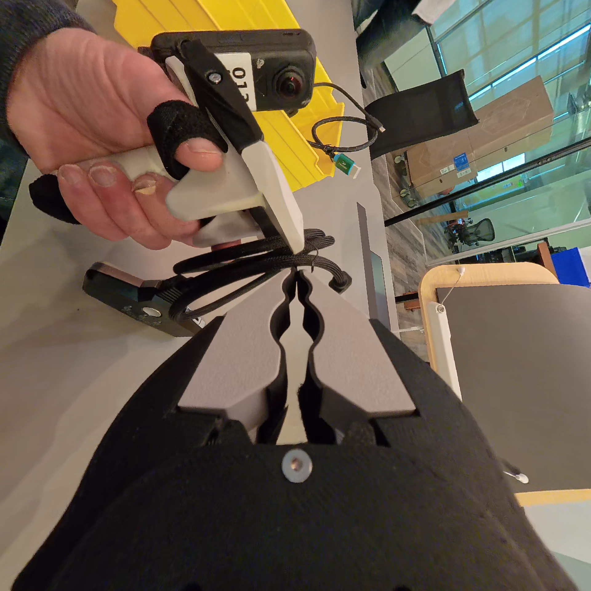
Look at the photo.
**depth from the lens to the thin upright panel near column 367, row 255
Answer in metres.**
0.659

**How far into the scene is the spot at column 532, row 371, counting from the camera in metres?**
0.367

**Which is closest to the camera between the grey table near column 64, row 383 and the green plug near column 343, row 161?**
grey table

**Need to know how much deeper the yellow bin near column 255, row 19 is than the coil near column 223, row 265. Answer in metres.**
0.234

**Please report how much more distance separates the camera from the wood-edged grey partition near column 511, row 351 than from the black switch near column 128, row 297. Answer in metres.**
0.185

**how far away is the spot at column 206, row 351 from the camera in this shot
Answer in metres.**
0.080

